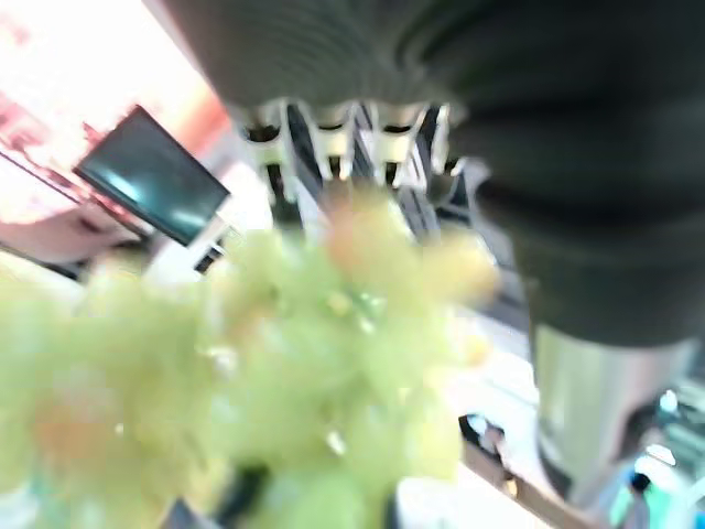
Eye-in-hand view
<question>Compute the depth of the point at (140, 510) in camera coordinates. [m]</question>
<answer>About 0.083m</answer>
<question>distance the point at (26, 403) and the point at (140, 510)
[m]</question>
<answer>About 0.038m</answer>
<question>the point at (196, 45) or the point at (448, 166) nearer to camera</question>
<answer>The point at (196, 45)</answer>
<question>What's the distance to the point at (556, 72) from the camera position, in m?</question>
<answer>About 0.038m</answer>
